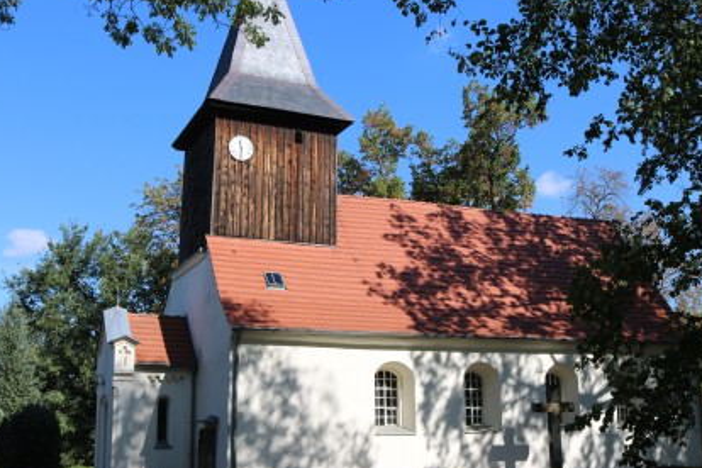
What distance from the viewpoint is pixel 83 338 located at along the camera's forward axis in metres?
44.1

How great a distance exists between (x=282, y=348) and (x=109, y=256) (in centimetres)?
2559

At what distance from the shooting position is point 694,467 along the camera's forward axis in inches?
856

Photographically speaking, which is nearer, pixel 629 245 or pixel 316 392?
pixel 629 245

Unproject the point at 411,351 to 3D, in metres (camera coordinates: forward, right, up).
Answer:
(22.42, 1.57, -3.05)

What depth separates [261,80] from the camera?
24911mm

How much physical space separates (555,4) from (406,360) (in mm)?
12060

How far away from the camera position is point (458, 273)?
24761 mm

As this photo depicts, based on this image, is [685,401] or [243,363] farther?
[243,363]

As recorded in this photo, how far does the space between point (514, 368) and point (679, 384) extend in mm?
10889

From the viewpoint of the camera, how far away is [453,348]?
22.8 meters

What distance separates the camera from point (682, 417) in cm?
1257

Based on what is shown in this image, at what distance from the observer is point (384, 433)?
2190cm

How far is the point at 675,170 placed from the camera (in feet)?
48.3

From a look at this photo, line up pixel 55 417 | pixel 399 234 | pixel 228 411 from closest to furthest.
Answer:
pixel 228 411
pixel 399 234
pixel 55 417

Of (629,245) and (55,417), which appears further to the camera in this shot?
(55,417)

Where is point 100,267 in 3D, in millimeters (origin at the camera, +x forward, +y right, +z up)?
(45025, -12750, -1673)

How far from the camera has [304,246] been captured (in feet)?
78.9

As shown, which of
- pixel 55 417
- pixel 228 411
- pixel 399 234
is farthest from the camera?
pixel 55 417

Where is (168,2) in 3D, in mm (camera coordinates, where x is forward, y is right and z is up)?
(12685, -2657, 3382)

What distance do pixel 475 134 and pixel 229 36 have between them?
44.1 feet

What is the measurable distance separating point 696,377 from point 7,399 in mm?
35232

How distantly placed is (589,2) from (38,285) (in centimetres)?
3971
